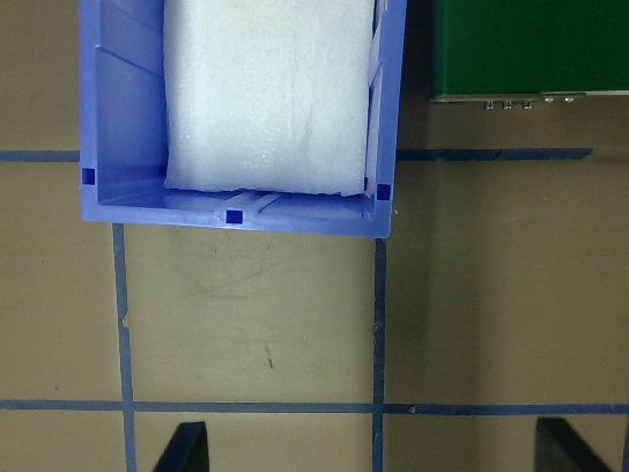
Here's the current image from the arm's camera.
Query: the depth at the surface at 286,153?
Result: 0.443 m
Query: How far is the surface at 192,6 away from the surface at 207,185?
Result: 0.142 m
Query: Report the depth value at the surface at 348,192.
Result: 0.446 m
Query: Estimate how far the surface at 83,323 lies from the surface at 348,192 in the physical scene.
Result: 0.279 m
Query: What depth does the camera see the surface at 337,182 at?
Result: 0.445 m
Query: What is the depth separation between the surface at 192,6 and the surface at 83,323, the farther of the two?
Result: 0.077 m
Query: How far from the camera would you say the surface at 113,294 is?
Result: 0.502 m
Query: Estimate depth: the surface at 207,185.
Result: 0.449 m
